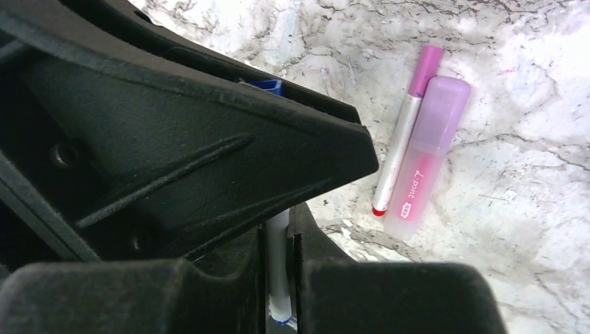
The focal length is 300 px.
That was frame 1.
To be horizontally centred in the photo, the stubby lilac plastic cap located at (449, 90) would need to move left.
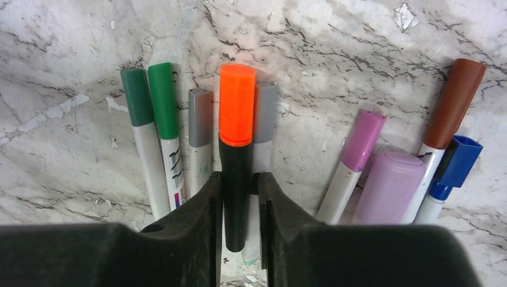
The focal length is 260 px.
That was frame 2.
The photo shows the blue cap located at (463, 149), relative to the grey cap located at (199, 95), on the right.
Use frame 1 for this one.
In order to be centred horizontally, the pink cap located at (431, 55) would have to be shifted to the left.
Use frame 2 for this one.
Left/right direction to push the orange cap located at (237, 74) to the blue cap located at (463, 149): right.
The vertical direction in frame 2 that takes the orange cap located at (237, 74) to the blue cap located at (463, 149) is down.
